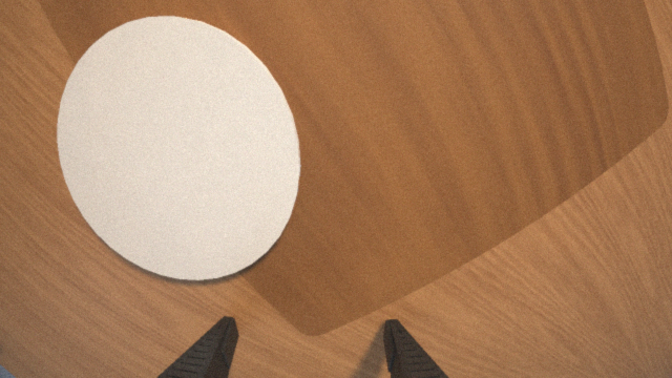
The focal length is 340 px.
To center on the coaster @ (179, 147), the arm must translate left.
